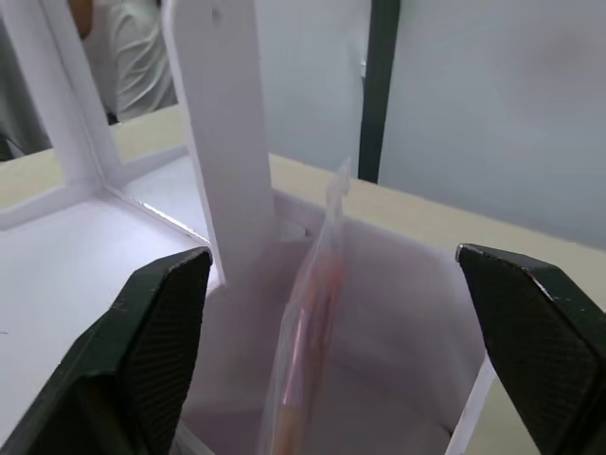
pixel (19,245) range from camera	212 mm
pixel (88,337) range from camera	60 mm
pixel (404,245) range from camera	174 mm
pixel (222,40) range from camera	116 mm
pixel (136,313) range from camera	64 mm
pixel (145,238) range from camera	218 mm
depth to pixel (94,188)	257 mm
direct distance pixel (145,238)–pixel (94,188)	73 mm
